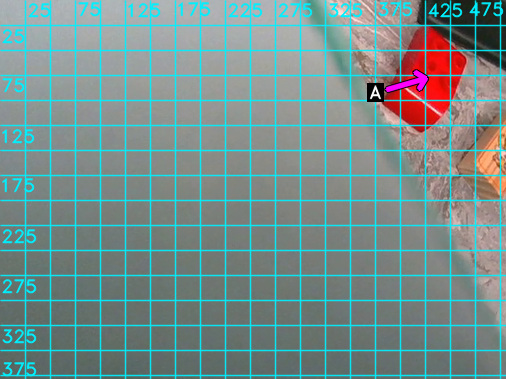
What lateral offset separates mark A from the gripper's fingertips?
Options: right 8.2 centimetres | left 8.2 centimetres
right 8.2 centimetres
